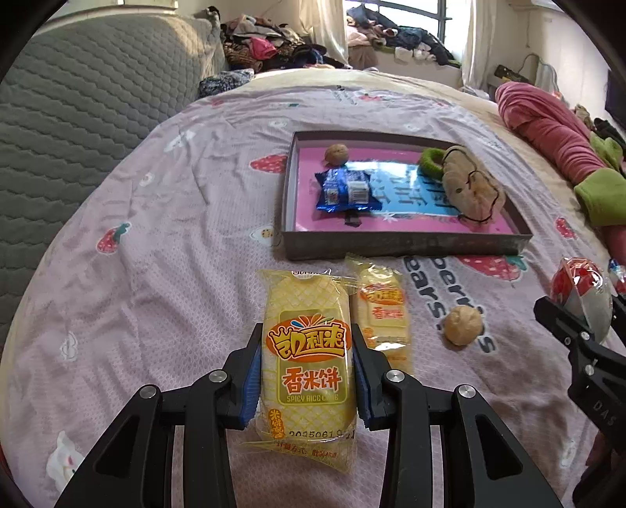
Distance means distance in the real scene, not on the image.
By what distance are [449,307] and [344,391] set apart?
0.500ft

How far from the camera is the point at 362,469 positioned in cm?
11.2

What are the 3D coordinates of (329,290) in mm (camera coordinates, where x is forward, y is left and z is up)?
(111, -9, -10)

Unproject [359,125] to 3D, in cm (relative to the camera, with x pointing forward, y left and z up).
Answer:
(40.1, -9.7, 27.5)

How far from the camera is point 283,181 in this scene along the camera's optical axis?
0.31 m

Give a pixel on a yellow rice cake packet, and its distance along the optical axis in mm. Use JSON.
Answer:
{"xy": [307, 352], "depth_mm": 96}

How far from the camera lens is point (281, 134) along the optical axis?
1.278 feet

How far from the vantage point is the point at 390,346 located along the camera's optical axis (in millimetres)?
146

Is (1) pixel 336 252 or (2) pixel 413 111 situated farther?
(2) pixel 413 111

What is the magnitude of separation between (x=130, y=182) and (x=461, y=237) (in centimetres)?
50.0

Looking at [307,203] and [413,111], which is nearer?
[307,203]

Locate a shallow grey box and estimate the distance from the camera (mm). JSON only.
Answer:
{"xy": [407, 244], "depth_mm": 217}

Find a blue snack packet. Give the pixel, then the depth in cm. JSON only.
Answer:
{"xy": [346, 190], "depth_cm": 24.7}

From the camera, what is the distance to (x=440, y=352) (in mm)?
162

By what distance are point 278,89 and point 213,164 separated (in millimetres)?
505

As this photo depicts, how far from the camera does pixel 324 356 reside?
9.4 cm

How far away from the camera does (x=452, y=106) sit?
0.59 m

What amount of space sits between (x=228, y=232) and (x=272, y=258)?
0.06 m

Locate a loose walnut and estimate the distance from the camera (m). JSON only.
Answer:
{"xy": [463, 325], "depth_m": 0.155}

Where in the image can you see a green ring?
[430,162]

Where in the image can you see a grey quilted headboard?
[78,117]

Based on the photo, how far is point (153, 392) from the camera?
0.06m

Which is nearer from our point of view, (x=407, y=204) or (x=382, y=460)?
(x=382, y=460)
